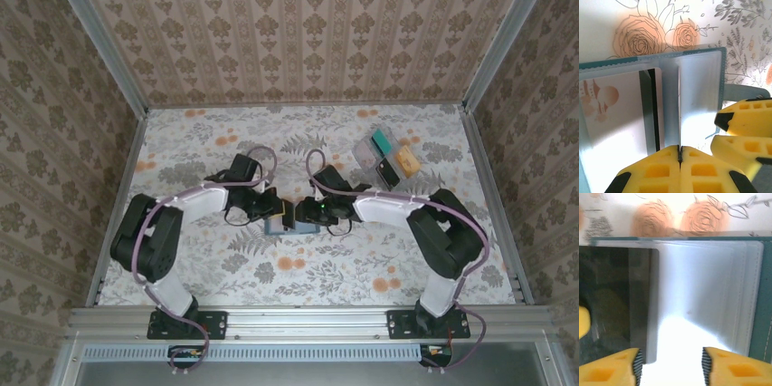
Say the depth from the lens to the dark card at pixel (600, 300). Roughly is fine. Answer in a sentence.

It's roughly 101 mm from the lens.

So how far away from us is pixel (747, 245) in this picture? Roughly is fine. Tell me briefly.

Close to 89 mm.

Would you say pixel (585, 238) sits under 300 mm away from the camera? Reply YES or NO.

YES

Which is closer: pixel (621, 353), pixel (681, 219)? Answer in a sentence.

Pixel (621, 353) is closer.

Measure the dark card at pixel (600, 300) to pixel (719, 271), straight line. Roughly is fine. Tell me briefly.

73 mm or so.

